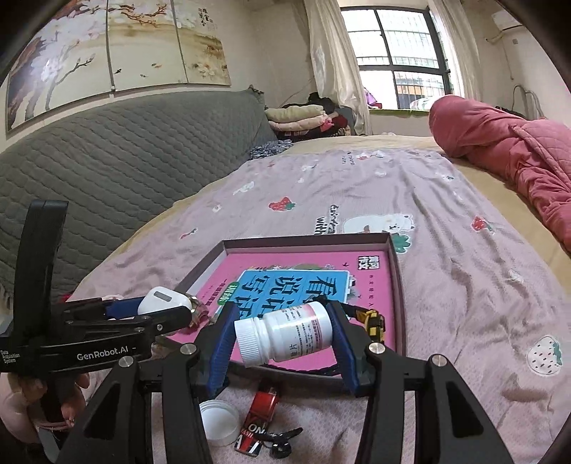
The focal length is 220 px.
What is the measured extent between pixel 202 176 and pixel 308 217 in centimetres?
76.5

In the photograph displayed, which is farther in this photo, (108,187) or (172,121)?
(172,121)

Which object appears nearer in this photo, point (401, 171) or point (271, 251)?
point (271, 251)

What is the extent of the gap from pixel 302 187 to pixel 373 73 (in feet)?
10.556

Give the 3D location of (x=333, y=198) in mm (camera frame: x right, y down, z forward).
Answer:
(128, -132, 541)

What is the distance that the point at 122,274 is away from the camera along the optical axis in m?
0.413

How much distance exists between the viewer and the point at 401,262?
29.6 centimetres

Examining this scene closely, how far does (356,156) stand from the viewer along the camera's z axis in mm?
835

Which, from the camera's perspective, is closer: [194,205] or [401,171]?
[401,171]

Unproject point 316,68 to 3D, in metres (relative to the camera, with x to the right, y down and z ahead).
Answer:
(0.399, -2.177, 1.941)

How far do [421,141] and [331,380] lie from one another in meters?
1.500

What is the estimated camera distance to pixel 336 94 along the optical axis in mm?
2068

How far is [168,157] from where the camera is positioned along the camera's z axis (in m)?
0.821

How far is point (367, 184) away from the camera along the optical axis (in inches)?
21.88

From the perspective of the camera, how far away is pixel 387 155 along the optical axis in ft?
2.497

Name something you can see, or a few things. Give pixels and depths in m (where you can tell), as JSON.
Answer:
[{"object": "white pill bottle", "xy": [284, 337], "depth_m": 0.098}, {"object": "earbud case", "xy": [162, 302], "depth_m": 0.177}, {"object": "watch", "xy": [373, 321], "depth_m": 0.168}, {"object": "white cap", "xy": [218, 421], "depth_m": 0.161}, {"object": "small dark key", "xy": [282, 441]}]

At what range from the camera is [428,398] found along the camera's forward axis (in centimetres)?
5.0

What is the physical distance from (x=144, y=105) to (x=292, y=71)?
2292 mm
